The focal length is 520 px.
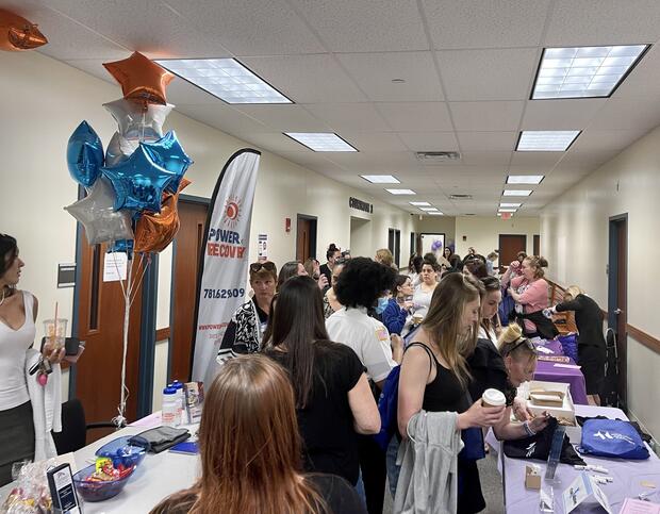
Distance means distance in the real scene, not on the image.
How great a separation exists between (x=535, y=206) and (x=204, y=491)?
1597cm

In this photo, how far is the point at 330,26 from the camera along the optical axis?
2740mm

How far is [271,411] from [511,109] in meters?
3.98

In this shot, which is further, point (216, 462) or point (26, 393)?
point (26, 393)

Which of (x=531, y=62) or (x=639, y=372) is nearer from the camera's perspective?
(x=531, y=62)

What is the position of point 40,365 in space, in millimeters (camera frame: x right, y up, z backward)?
(-1375, -517, -2494)

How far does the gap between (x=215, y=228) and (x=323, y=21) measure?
4.57ft

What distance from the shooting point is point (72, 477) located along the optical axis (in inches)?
66.6

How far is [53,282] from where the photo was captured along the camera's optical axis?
3395 mm

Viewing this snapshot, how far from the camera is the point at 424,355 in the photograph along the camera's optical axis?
209 cm

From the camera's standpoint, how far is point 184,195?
15.7ft

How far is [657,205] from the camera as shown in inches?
182

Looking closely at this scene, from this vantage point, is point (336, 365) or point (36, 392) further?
point (36, 392)

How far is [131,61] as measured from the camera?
3.13 meters

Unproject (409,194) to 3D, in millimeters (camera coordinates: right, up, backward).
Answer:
(1871, 1482, -12367)

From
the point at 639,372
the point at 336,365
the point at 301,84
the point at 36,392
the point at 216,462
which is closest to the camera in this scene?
the point at 216,462

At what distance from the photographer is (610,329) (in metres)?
5.81

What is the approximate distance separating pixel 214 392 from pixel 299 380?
2.64 ft

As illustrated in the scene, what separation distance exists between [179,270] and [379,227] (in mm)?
10199

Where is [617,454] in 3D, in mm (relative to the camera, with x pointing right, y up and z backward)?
(1321, -908, -2404)

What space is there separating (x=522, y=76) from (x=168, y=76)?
229cm

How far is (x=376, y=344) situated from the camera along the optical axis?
8.70 feet

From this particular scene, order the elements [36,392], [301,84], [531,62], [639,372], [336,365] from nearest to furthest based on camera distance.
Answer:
[336,365]
[36,392]
[531,62]
[301,84]
[639,372]
